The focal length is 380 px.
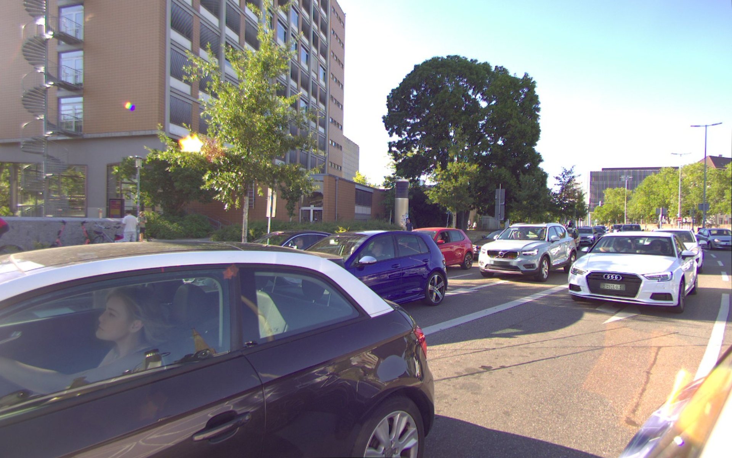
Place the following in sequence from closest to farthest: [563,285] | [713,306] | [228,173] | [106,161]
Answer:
[713,306] → [563,285] → [228,173] → [106,161]

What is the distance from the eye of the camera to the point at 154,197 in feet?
87.2

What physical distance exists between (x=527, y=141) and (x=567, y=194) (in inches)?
251

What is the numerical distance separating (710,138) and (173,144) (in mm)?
52896

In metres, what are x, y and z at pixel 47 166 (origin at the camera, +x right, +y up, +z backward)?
(-24.28, 4.33, -29.34)

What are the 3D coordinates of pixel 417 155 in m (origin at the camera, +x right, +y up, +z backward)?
(6.75, 7.90, -45.16)

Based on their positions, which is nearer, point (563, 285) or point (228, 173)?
point (563, 285)

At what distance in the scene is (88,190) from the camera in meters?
30.9

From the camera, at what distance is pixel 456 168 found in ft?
61.1

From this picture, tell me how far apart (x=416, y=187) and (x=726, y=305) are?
154 ft

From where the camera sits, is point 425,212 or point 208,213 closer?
point 208,213

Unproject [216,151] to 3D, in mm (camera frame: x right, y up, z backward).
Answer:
(-3708, 1796, -9696)

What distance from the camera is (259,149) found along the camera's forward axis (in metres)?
10.7

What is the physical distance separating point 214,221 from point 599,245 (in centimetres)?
2972

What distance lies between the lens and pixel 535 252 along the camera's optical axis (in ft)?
33.7

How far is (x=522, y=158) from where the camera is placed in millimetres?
37889

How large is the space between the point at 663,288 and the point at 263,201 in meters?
28.3

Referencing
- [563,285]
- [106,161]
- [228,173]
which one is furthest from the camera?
[106,161]

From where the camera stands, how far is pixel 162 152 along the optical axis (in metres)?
10.1

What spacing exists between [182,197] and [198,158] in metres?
20.5

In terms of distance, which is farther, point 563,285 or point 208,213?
point 208,213

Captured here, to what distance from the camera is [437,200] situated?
753 inches

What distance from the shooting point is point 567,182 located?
36530 millimetres
